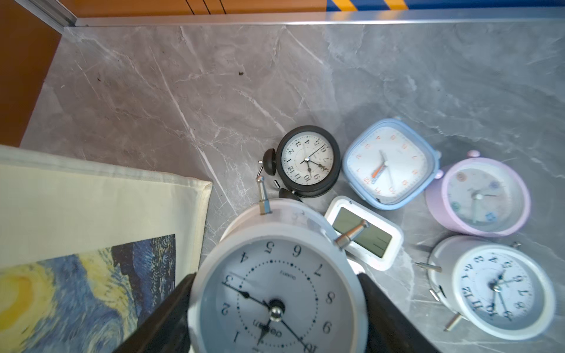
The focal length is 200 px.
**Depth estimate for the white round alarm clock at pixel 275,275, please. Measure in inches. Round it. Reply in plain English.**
From the lens, the white round alarm clock at pixel 275,275 is about 3 inches away.

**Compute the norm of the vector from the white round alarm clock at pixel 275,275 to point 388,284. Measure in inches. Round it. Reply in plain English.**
A straight line from the white round alarm clock at pixel 275,275 to point 388,284 would be 9 inches long.

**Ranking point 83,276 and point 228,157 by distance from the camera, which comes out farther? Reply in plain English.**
When point 83,276 and point 228,157 are compared by camera distance, the farther is point 228,157.

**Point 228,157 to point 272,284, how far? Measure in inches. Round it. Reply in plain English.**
As the crow flies, point 228,157 to point 272,284 is 10 inches.

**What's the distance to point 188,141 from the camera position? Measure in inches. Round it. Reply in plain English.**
The range from the camera to point 188,141 is 13 inches.

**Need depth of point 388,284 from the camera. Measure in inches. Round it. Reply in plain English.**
The camera's distance to point 388,284 comes out to 10 inches.

